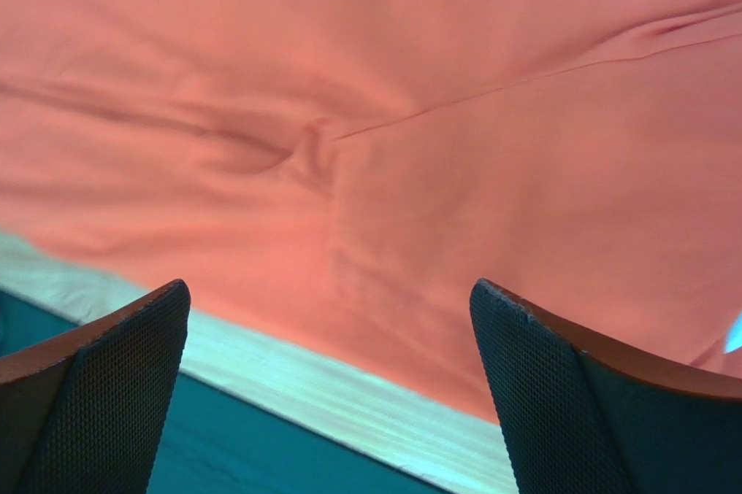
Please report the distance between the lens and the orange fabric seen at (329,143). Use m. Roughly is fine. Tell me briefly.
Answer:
The orange fabric seen at (329,143) sits about 0.23 metres away.
